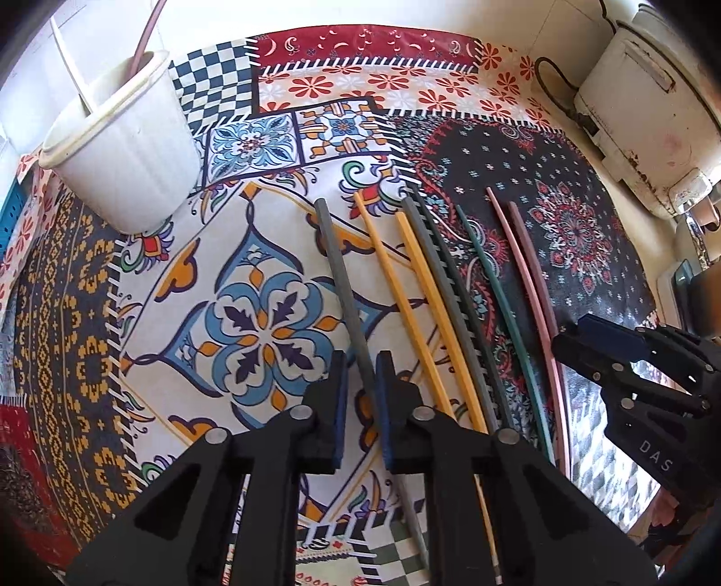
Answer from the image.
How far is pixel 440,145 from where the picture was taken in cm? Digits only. 18.4
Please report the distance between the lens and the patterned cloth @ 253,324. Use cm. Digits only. 12.9
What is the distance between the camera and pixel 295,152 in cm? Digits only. 16.6
